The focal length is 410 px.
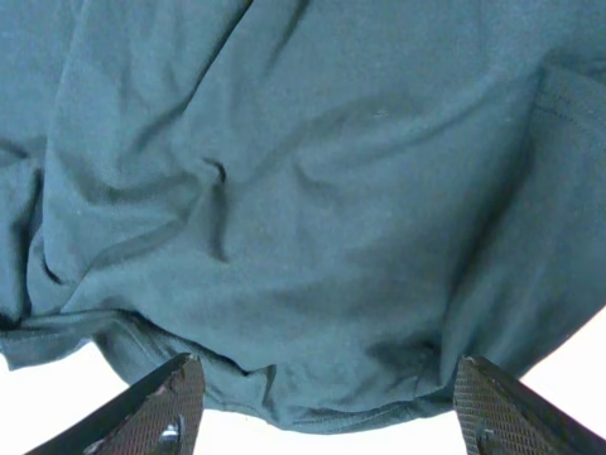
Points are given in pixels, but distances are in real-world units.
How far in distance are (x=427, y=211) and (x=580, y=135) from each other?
3.08 inches

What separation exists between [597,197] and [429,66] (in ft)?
0.330

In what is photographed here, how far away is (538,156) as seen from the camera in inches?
7.42

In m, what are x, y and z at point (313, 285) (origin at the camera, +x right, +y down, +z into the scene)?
(0.007, 0.034, 0.246)

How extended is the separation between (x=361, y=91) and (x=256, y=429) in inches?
9.27

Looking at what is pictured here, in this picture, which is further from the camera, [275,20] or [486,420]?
[275,20]

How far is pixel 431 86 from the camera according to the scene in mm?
201

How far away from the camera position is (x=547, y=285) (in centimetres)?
19.4

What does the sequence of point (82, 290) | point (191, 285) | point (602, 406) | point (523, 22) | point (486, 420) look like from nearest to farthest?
1. point (486, 420)
2. point (523, 22)
3. point (602, 406)
4. point (191, 285)
5. point (82, 290)

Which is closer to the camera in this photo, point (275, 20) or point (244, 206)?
point (275, 20)

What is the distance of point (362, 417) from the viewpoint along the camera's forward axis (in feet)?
0.829

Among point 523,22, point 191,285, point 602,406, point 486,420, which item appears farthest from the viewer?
point 191,285

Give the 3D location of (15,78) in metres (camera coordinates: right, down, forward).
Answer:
(-0.194, -0.100, 0.287)

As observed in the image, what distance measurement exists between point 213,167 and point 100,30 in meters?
0.107

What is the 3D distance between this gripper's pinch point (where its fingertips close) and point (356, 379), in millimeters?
162

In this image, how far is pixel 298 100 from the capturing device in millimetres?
225

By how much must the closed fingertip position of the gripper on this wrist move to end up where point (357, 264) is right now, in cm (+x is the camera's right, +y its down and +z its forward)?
(2.6, -1.3, 14.0)

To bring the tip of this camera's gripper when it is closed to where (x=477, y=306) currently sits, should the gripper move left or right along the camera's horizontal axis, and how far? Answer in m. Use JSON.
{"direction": "right", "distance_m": 0.086}

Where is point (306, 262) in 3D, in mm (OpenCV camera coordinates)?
(2, 21, 244)

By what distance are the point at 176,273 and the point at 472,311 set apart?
18.0 cm

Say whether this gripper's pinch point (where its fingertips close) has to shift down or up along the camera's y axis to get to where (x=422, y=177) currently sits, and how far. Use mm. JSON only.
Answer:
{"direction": "up", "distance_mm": 61}

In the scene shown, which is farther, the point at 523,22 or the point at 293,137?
the point at 293,137

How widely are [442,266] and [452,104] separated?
0.085m

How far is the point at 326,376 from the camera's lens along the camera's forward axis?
251 millimetres

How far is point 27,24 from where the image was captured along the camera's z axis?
0.900 ft

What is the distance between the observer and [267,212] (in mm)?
246

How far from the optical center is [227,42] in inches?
9.10
